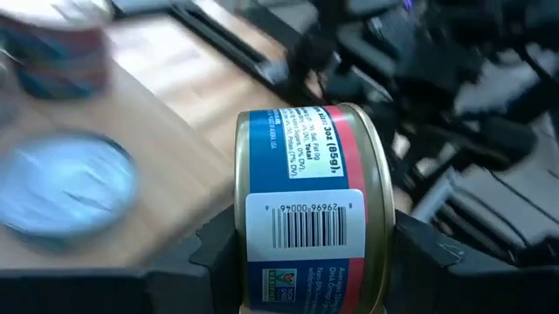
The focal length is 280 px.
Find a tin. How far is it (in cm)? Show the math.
Location: (315, 203)
Edge pixels: (235, 208), (393, 208)
Span in pixels = 393 - 235 = 158 px
Real span ≈ 4.4 cm
Distance = focal length · real span / span in pixels = 280 · 4.4 / 158 = 7.8 cm
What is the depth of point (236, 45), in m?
0.715
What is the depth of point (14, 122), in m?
0.226
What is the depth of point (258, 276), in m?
0.078
